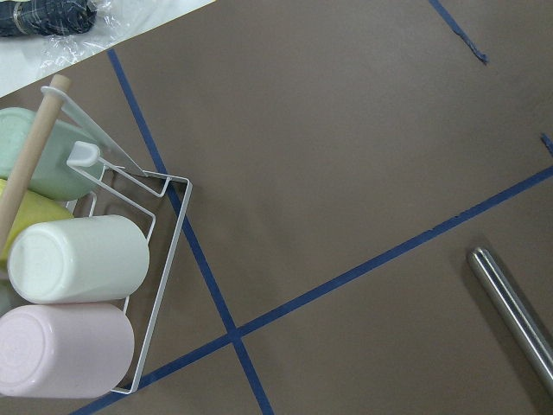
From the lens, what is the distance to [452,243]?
1.368 feet

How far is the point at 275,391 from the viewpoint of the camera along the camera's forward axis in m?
0.388

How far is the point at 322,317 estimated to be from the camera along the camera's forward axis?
0.404 m

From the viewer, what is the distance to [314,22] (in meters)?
0.509

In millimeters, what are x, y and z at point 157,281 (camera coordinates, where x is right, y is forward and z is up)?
(-126, 426, -76)

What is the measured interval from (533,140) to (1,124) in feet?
1.680

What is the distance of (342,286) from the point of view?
16.19 inches

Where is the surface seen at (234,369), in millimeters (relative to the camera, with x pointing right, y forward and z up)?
(-42, 396, -157)

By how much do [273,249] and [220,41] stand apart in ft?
0.907

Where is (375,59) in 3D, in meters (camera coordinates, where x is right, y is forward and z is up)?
(0.119, 0.486, 0.182)

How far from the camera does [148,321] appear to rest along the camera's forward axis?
41.4cm

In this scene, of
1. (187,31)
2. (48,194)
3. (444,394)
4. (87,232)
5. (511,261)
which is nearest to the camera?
(87,232)

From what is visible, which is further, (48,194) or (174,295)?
(174,295)

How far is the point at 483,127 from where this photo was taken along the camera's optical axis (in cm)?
45.2

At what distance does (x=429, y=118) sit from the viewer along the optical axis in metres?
0.459

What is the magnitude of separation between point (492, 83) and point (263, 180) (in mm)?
289

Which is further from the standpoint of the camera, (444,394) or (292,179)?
(292,179)

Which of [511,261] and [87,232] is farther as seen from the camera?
[511,261]

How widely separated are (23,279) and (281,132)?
0.296 metres

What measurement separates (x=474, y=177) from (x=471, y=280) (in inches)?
4.41

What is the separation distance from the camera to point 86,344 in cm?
28.0

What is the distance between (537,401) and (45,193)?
1.575 ft

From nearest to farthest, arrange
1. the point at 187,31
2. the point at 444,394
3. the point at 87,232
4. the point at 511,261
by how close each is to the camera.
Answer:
1. the point at 87,232
2. the point at 444,394
3. the point at 511,261
4. the point at 187,31
